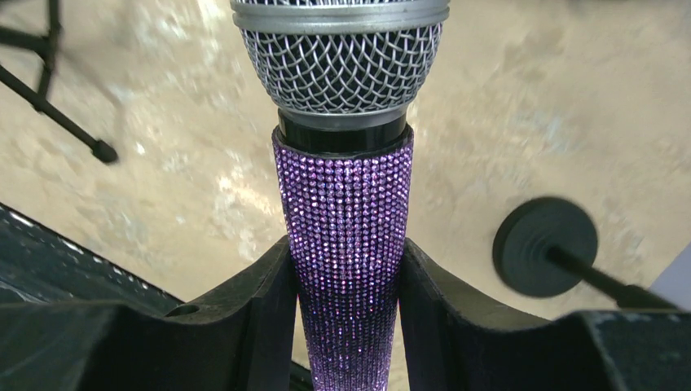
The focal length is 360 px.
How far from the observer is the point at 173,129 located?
1.003 feet

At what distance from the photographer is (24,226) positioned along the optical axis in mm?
308

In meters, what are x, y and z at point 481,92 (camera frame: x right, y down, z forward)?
(0.119, -0.100, 0.327)

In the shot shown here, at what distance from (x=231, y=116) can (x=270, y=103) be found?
3.5cm

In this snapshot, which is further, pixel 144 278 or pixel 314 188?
pixel 144 278

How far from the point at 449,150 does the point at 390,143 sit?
0.857 feet

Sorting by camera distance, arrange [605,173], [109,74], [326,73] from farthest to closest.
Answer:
[605,173], [109,74], [326,73]

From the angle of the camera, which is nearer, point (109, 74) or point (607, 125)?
point (109, 74)

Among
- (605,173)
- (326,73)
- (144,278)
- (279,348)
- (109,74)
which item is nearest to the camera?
(326,73)

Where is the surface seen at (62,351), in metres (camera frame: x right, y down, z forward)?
(-0.027, 0.014, 0.032)

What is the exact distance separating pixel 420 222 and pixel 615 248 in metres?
0.227

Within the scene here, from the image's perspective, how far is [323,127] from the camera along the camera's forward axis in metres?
0.084

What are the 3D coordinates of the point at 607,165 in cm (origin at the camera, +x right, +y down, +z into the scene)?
(26.2, -3.6, 35.9)

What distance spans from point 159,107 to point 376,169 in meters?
0.281

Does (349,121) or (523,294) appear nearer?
(349,121)

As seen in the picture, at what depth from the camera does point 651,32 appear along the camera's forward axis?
330 mm

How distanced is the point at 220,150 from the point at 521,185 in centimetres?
29.1

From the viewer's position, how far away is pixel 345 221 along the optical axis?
0.096 m

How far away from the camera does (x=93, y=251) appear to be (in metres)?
0.323

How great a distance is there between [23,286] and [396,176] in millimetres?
392

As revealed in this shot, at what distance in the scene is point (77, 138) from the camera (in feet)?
0.942

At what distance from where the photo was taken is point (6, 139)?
293 millimetres

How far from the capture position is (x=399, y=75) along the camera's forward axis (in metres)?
0.077
